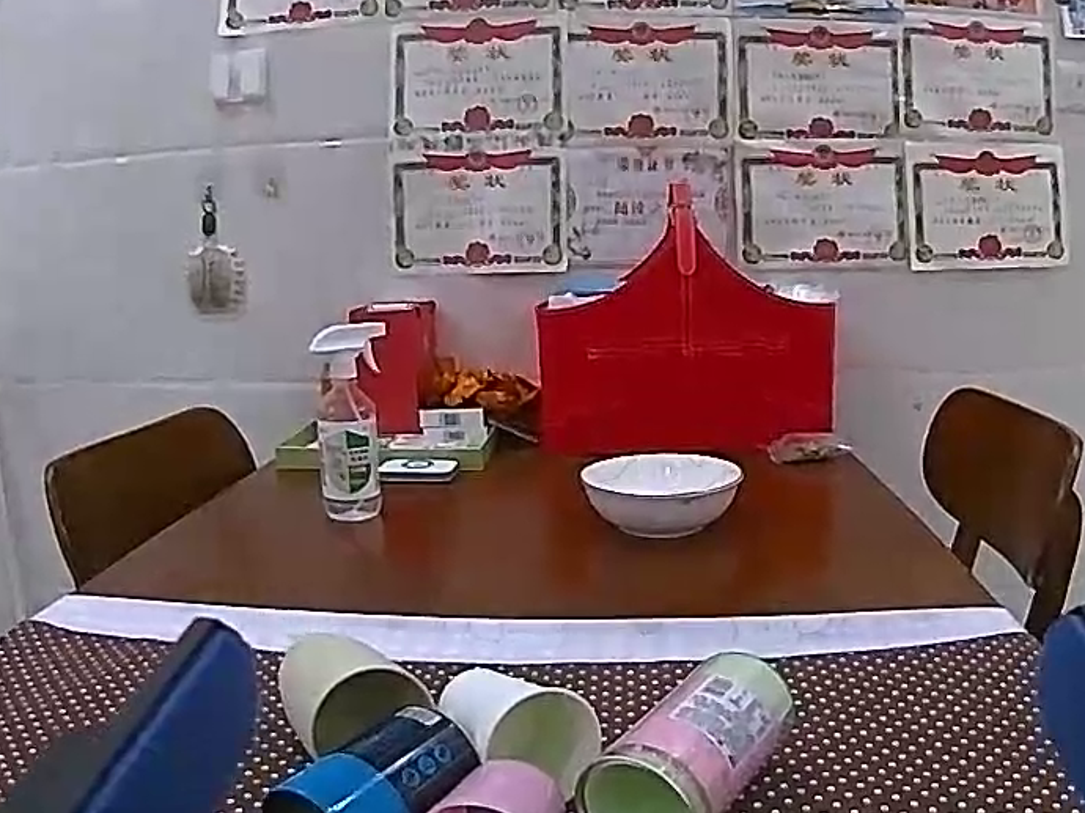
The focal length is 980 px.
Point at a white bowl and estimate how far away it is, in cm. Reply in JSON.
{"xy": [653, 489], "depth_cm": 105.9}
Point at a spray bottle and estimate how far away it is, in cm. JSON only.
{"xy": [346, 419], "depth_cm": 105.6}
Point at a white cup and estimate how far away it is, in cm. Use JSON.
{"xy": [522, 724], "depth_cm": 50.4}
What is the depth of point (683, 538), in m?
0.99
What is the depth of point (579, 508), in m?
1.10
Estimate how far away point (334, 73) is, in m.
1.50
